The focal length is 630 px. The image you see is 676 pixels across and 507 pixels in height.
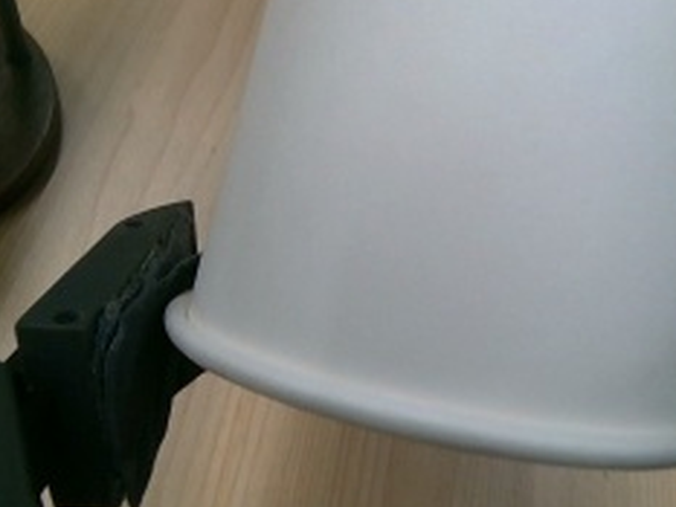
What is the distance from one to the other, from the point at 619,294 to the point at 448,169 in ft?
0.070

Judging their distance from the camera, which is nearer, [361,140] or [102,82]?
[361,140]

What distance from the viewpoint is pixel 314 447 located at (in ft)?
0.640

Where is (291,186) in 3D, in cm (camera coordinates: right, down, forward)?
(-0.5, -0.7, 6.8)

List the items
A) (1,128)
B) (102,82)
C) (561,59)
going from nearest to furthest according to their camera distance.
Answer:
(561,59)
(1,128)
(102,82)

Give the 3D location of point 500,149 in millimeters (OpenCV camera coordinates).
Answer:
(16, -10, 60)

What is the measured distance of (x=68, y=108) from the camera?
0.764 ft

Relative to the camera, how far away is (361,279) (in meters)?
0.063

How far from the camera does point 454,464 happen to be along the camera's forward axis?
20.0 cm

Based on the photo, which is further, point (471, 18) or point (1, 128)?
point (1, 128)

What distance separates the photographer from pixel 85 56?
24.5 centimetres

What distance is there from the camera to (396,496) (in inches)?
7.57

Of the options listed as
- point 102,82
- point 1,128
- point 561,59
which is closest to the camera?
point 561,59

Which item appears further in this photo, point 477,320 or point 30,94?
point 30,94

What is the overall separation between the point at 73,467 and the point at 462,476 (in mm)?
151

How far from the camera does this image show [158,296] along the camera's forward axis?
0.267ft

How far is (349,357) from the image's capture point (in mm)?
63

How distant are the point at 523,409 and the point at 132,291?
0.047 meters

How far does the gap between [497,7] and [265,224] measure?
3.3 cm

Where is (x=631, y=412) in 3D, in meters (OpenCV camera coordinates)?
(0.029, 0.016, 0.063)

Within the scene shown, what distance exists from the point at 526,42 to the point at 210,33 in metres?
0.225

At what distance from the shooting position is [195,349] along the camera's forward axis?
0.072m
